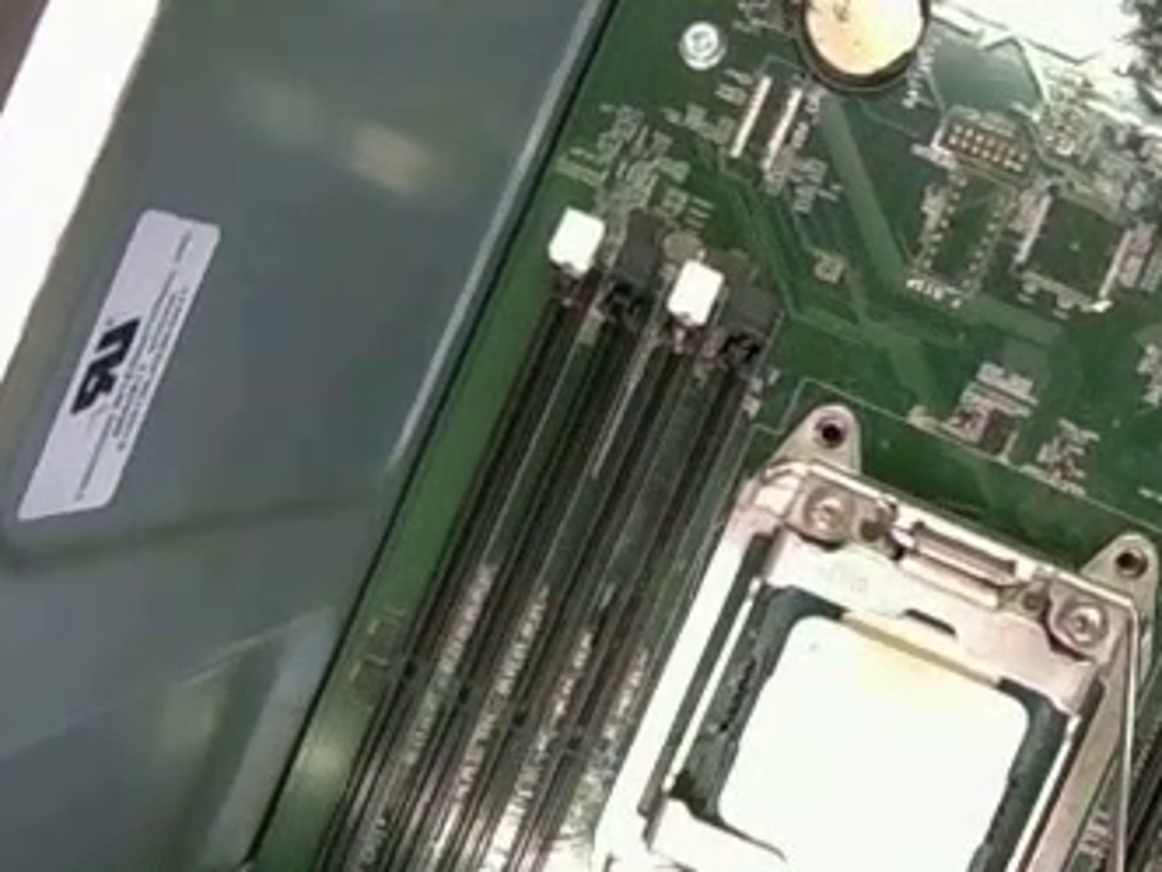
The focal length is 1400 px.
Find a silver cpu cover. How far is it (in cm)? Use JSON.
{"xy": [890, 691], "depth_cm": 23.0}
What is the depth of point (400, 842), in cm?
23.7
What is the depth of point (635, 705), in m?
0.237
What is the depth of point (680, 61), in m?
0.238
